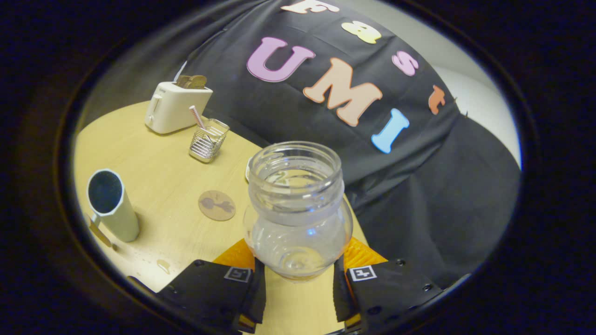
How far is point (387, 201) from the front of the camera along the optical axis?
95.2 centimetres

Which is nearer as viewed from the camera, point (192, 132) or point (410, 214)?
point (192, 132)

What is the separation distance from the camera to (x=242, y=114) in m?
0.71

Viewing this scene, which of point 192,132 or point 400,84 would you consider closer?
point 192,132

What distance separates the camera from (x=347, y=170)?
854 millimetres

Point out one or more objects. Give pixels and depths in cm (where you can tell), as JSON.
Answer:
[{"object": "pale wooden table", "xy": [162, 186]}, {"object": "wire holder", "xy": [209, 141]}, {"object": "white cup", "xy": [113, 204]}, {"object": "round brown coaster", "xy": [217, 205], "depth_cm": 29.4}, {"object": "cream toaster", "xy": [174, 106]}]

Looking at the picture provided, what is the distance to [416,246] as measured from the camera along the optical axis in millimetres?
660

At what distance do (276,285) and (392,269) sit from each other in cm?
27.2

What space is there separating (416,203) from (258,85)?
1240mm

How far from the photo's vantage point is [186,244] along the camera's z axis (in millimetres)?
183

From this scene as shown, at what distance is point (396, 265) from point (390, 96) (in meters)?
0.95

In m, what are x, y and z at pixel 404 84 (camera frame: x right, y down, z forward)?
(0.640, -0.636, 0.624)

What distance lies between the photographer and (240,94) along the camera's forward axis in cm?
65.7

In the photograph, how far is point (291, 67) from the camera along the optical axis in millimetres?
582

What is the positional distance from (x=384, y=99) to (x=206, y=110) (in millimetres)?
1015

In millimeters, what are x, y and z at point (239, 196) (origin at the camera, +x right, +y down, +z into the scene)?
(-157, 66, 361)

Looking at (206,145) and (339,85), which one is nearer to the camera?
(206,145)

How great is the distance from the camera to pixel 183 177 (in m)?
0.29
